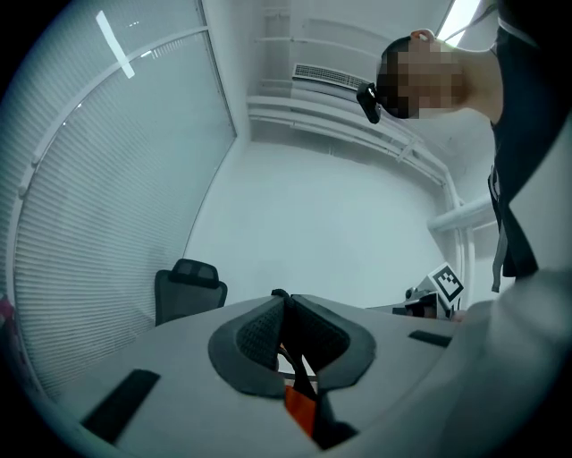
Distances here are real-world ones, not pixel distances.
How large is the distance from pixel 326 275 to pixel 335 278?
96 millimetres

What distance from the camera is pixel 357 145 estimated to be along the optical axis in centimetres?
175.8

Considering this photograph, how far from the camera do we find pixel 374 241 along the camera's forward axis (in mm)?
1336

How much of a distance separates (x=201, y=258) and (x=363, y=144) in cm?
228.4

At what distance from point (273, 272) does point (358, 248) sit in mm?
901

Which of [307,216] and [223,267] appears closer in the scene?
[223,267]

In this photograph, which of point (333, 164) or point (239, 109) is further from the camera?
point (333, 164)

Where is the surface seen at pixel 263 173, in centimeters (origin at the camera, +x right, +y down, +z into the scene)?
(-26.8, -64.6, 150.5)

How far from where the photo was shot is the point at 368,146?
1.424 metres

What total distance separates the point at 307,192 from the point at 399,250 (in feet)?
4.281

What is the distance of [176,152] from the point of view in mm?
666

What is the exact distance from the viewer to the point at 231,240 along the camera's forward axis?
1256mm

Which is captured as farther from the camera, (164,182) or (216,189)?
(216,189)

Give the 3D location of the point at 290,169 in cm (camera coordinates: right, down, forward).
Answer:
(5.8, -70.3, 154.0)

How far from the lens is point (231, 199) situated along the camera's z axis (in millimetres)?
1379

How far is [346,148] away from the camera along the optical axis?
1.722 metres

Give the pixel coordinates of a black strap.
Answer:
[303, 379]

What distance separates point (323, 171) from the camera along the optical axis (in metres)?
1.559
